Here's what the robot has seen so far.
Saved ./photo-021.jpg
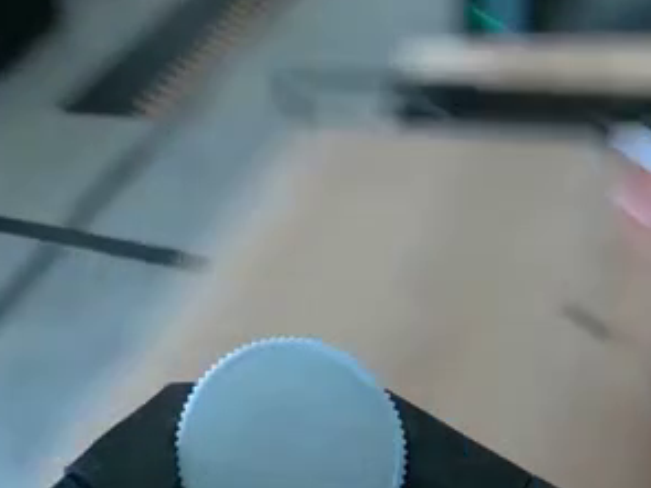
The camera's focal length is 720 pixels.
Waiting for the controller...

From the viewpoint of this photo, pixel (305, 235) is 1.3 feet away.
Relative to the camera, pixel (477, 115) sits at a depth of 2.3 feet.
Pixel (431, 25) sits 9.1 feet from the camera.
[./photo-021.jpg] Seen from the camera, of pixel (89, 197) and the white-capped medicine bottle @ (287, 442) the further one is pixel (89, 197).
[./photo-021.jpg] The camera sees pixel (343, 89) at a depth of 8.2 feet.
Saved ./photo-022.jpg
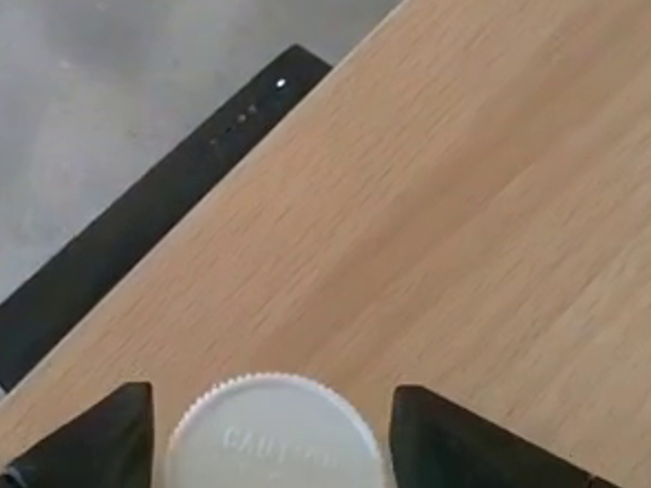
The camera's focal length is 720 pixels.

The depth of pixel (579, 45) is 0.6 feet.
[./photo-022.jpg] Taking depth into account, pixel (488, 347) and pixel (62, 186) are 3.8 feet apart.
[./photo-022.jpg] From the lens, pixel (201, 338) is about 0.5 feet away.
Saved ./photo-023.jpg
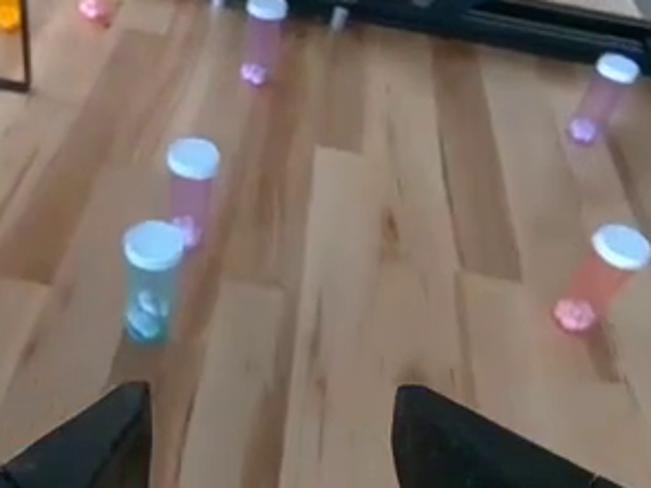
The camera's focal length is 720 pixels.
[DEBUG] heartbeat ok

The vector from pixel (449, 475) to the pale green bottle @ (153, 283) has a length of 0.8 feet.
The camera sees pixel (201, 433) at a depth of 1.1 feet.
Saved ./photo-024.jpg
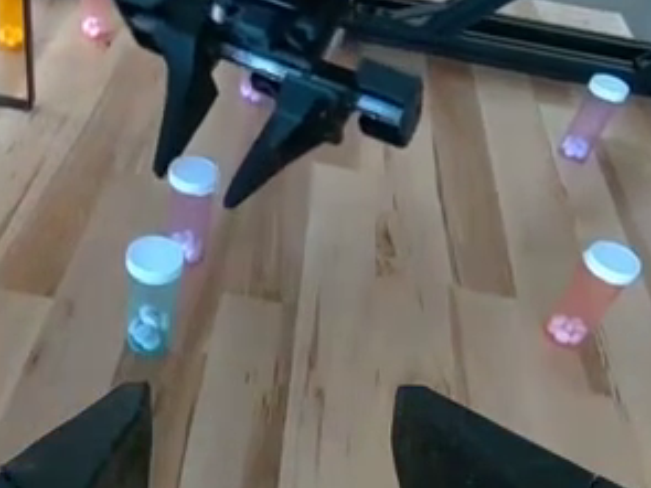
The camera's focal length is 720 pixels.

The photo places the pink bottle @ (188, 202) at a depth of 1.2 feet.
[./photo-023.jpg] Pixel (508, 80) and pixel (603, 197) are 0.5 feet apart.
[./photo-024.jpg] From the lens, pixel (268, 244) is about 1.4 feet away.
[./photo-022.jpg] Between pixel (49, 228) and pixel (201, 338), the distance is 3.6 feet.
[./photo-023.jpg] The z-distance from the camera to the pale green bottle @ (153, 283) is 1.1 feet.
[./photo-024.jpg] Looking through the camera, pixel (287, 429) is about 1.1 feet away.
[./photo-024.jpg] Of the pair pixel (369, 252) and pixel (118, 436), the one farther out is pixel (369, 252).
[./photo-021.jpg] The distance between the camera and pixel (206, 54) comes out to 9.6 feet.
